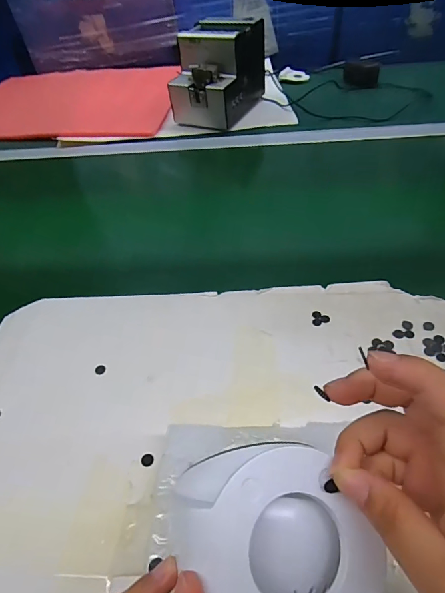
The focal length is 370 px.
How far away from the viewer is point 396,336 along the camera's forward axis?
0.377 metres

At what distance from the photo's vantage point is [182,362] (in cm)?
38.2

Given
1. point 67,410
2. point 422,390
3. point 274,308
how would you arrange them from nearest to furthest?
point 422,390 → point 67,410 → point 274,308

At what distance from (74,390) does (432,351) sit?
0.352m

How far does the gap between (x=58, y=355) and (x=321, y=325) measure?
0.277 metres

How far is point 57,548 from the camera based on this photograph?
27.8 cm

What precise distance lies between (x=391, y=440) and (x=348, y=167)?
41.46 inches

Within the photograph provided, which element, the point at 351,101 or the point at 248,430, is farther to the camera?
the point at 351,101

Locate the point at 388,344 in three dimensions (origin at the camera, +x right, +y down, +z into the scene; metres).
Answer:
(0.165, 0.048, 0.372)

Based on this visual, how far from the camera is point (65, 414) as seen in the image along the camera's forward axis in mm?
352

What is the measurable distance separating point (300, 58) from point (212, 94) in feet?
1.505

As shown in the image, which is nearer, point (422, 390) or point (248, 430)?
point (422, 390)

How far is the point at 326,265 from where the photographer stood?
1.234 metres

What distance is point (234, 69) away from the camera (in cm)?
68.8

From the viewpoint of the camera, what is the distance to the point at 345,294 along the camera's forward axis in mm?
418

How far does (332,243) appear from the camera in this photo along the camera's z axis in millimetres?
1204

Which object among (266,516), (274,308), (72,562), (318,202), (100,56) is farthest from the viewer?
(318,202)

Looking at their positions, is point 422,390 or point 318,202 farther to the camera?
point 318,202

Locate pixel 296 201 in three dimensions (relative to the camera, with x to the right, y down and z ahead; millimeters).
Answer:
(242, -311, 1222)

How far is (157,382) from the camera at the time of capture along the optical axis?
36.7 cm

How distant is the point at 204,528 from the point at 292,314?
0.263m

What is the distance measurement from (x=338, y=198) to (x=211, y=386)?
95.0 cm

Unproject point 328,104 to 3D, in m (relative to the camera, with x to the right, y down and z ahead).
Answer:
(0.212, -0.385, 0.749)
